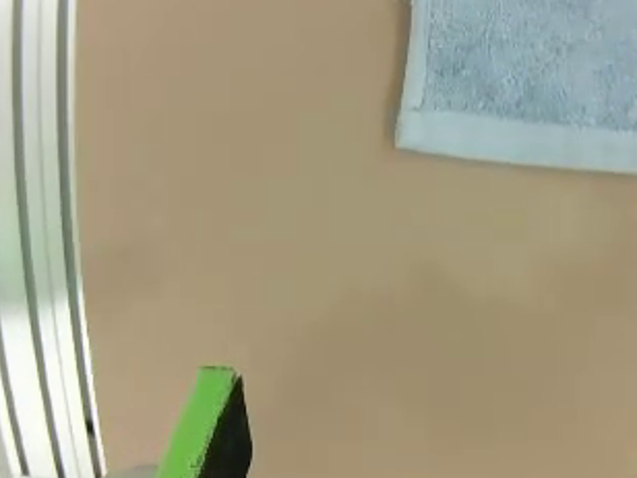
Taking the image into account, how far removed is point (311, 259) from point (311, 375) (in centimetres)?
5.5

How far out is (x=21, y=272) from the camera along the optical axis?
46.7 centimetres

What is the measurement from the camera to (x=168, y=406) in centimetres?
33.9

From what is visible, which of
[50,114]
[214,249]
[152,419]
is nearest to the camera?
[214,249]

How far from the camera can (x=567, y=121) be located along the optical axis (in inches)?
11.50

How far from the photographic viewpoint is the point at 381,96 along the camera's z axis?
0.957 ft

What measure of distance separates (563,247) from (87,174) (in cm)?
20.4

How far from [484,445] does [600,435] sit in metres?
0.059

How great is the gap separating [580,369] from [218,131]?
19.5cm

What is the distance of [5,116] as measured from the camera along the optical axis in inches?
17.01

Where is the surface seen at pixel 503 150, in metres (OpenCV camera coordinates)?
(0.075, -0.036, 0.297)

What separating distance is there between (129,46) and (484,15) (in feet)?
0.463

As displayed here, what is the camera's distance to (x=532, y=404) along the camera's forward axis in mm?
337

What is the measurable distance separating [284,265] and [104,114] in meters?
0.097

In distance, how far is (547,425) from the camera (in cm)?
34.2

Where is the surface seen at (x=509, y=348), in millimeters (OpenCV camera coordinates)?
(85, 50, 327)

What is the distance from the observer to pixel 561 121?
0.292 m

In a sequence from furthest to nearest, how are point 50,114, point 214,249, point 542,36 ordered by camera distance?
point 50,114 → point 214,249 → point 542,36

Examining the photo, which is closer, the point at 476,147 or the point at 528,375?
the point at 476,147

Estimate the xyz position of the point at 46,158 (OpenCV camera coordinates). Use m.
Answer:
(-0.168, -0.047, 0.439)

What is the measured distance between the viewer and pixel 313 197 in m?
0.305

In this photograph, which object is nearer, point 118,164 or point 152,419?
point 118,164
